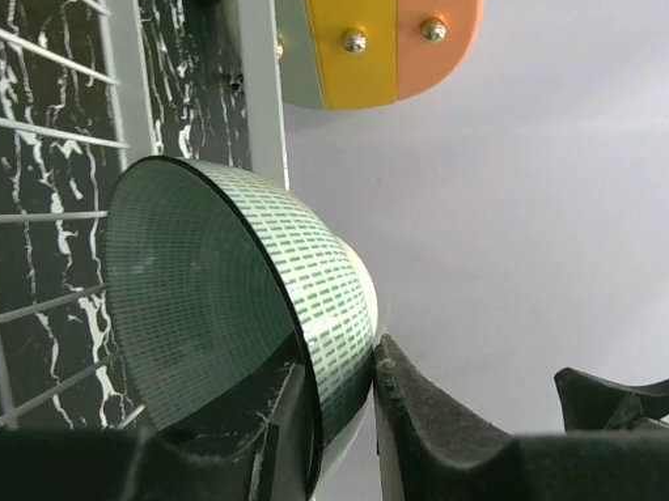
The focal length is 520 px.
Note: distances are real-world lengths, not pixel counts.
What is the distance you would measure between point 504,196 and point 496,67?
0.171m

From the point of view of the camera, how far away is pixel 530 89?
0.680m

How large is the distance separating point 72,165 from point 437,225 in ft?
1.691

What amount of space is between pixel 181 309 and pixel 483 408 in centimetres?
61.4

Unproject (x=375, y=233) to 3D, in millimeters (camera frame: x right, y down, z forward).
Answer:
(56, -23, 701)

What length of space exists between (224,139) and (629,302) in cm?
55.9

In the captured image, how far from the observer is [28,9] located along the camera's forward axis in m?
0.231

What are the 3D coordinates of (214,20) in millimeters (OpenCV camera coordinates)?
(-116, -223, 508)

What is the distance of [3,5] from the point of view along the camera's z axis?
0.216m

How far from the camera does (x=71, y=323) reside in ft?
0.798

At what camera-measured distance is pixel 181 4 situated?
424 mm

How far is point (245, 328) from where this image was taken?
187 millimetres

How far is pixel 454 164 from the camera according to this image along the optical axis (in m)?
0.690

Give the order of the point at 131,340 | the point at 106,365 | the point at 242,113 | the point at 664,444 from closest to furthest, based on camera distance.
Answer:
the point at 664,444, the point at 131,340, the point at 106,365, the point at 242,113

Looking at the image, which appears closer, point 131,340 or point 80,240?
point 131,340

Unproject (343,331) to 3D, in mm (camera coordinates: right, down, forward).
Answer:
(2, 20, 124)

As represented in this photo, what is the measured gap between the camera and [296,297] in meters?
0.115

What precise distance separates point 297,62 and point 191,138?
15.4 centimetres

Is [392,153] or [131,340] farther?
[392,153]

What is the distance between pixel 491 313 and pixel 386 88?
33.4 centimetres

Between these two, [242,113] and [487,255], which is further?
[487,255]

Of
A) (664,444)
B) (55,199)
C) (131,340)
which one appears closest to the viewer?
(664,444)

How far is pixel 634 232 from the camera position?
669 mm
